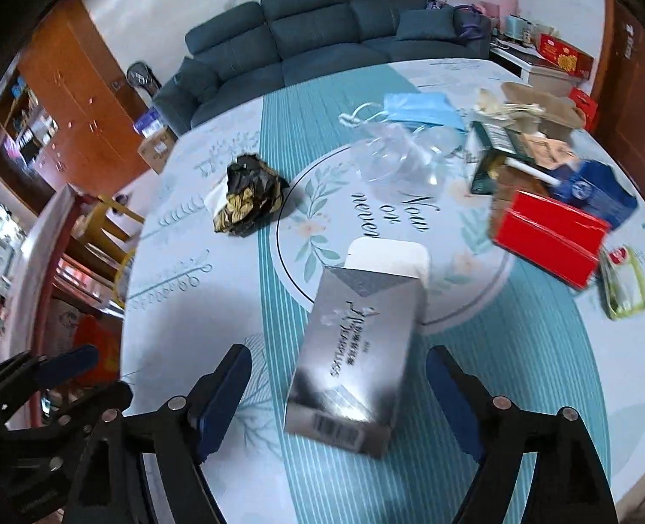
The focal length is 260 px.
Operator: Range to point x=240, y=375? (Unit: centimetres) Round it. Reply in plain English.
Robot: Point x=240, y=375 sits about 9 centimeters away.
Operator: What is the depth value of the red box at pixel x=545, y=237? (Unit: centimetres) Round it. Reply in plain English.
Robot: Approximately 14 centimeters.
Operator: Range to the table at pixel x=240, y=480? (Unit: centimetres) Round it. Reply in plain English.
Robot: Looks like 15 centimeters.
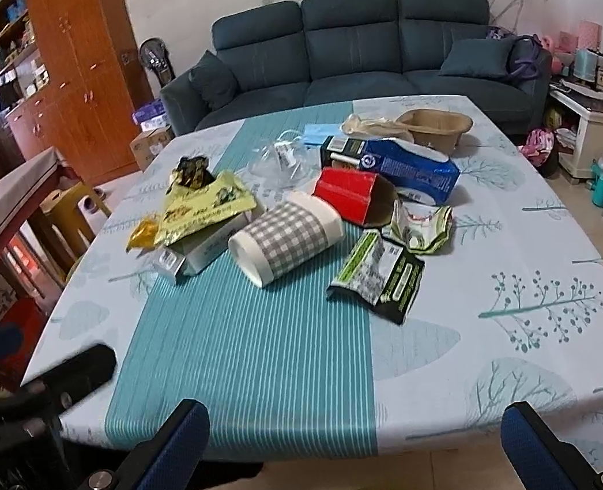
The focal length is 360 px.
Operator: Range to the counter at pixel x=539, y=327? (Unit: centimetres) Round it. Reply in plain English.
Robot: The counter at pixel x=539, y=327 sits about 26 centimeters away.
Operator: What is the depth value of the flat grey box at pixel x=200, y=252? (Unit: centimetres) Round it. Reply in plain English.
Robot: Approximately 42 centimeters.
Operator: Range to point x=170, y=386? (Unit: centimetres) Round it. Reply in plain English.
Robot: Looks like 30 centimeters.
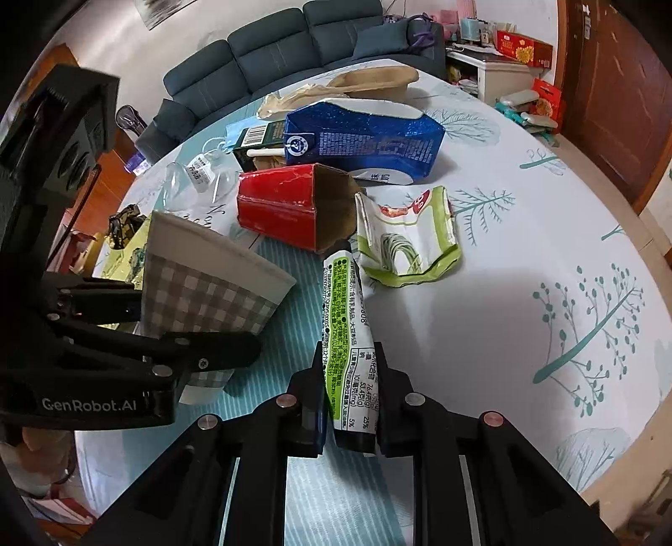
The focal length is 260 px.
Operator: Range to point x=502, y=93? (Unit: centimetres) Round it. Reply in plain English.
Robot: Point x=502, y=93 sits about 118 centimeters away.
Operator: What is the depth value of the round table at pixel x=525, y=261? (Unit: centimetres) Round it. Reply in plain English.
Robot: Approximately 15 centimeters.
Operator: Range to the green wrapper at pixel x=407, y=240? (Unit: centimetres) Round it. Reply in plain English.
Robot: Looks like 18 centimeters.
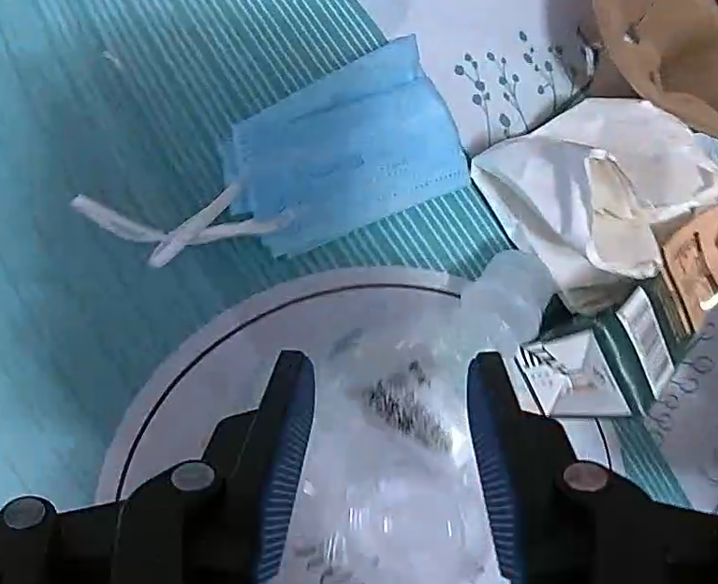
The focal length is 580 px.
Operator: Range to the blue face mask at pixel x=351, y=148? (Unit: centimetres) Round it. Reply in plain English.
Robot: The blue face mask at pixel x=351, y=148 sits about 21 centimeters away.
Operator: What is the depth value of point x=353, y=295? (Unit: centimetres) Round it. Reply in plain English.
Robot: Approximately 21 centimeters.
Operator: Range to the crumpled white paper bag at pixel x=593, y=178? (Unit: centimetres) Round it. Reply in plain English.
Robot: Looks like 22 centimeters.
